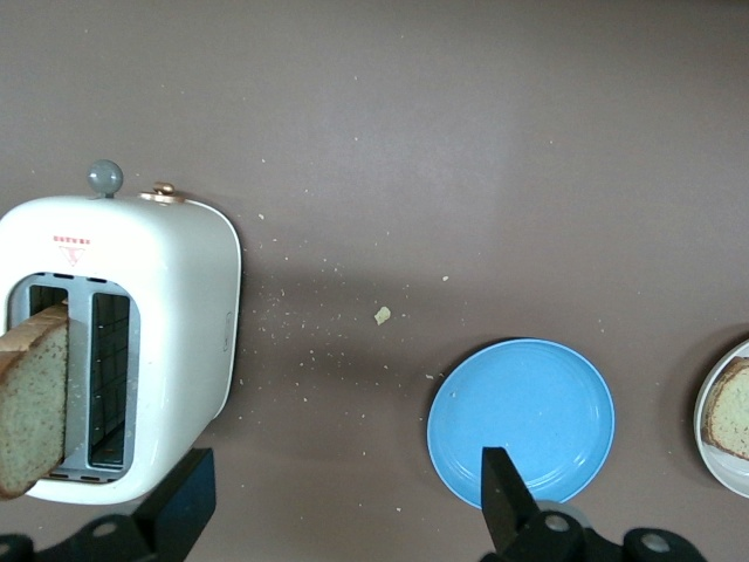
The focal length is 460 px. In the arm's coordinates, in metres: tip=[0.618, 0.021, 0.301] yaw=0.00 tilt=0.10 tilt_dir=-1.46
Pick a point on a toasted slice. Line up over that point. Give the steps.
Toasted slice: at (32, 348)
Going straight down, the gripper lands at: (364, 290)
Error right in the image ≈ -0.201 m
Error up in the image ≈ 0.006 m, after correcting for the viewing angle (in raw pixels, the point is below the landing spot)
Image right, in the arm's axes = (cos(yaw), sin(yaw)) = (cos(0.00), sin(0.00)) = (1.000, 0.000)
Image up, in the arm's axes = (-sin(yaw), cos(yaw)) = (0.000, 1.000)
Move = error right × image right + error up × image up = -0.201 × (1.000, 0.000) + 0.006 × (0.000, 1.000) = (-0.201, 0.006) m
Target = tip + move = (0.618, 0.021) + (-0.201, 0.006) = (0.417, 0.027) m
Length of the move = √((-0.201)² + 0.006²) = 0.201 m
Lined up before the move (within 0.02 m)? 0.201 ≥ 0.02, so no
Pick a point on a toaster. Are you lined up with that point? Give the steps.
Toaster: at (144, 268)
Going straight down, the gripper lands at: (364, 290)
Error right in the image ≈ -0.143 m
Error up in the image ≈ 0.050 m
Image right, in the arm's axes = (cos(yaw), sin(yaw)) = (cos(0.00), sin(0.00)) = (1.000, 0.000)
Image up, in the arm's axes = (-sin(yaw), cos(yaw)) = (0.000, 1.000)
Move = error right × image right + error up × image up = -0.143 × (1.000, 0.000) + 0.050 × (0.000, 1.000) = (-0.143, 0.050) m
Target = tip + move = (0.618, 0.021) + (-0.143, 0.050) = (0.475, 0.071) m
Length of the move = √((-0.143)² + 0.050²) = 0.151 m
Lined up (within 0.02 m)? 0.151 ≥ 0.02, so no
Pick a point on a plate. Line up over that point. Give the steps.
Plate: at (529, 397)
Going straight down, the gripper lands at: (364, 290)
Error right in the image ≈ 0.175 m
Error up in the image ≈ -0.120 m
Image right, in the arm's axes = (cos(yaw), sin(yaw)) = (cos(0.00), sin(0.00)) = (1.000, 0.000)
Image up, in the arm's axes = (-sin(yaw), cos(yaw)) = (0.000, 1.000)
Move = error right × image right + error up × image up = 0.175 × (1.000, 0.000) + (-0.120) × (0.000, 1.000) = (0.175, -0.120) m
Target = tip + move = (0.618, 0.021) + (0.175, -0.120) = (0.793, -0.099) m
Length of the move = √(0.175² + (-0.120)²) = 0.212 m
Lined up before the move (within 0.02 m)? 0.212 ≥ 0.02, so no
